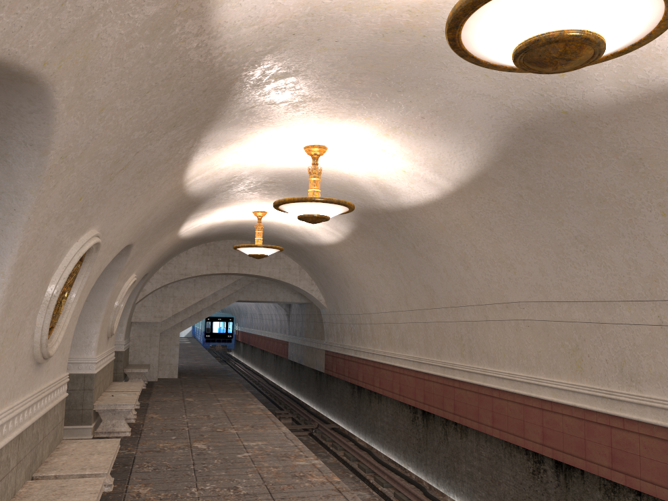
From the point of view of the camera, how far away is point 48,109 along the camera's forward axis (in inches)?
109

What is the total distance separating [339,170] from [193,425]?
17.2 ft

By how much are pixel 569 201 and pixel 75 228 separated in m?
4.53

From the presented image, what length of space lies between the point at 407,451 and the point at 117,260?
6616 millimetres

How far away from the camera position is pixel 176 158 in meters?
5.80

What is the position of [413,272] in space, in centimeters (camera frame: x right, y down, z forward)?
(139, 38, 1040)

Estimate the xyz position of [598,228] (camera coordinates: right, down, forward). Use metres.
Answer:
(2.58, -0.21, 5.83)

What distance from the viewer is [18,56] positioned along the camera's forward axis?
2.18 m

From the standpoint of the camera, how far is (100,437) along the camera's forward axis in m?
9.20

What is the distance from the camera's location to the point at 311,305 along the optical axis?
1990 centimetres

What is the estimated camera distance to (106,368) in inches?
436

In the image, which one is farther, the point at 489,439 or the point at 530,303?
the point at 489,439

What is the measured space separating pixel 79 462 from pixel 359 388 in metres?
9.74

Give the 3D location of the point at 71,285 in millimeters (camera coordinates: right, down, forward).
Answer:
(-2446, 327, 5581)

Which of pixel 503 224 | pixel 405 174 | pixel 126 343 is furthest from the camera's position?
pixel 126 343

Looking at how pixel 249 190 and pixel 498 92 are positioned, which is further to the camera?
pixel 249 190

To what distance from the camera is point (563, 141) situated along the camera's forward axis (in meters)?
5.31

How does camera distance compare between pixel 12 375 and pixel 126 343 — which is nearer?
pixel 12 375

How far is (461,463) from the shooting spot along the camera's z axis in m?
9.54

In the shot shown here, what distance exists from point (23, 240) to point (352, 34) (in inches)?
103

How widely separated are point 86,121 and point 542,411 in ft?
20.7

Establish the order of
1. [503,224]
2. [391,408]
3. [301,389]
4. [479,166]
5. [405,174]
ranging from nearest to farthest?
[479,166]
[503,224]
[405,174]
[391,408]
[301,389]

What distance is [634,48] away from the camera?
2883mm
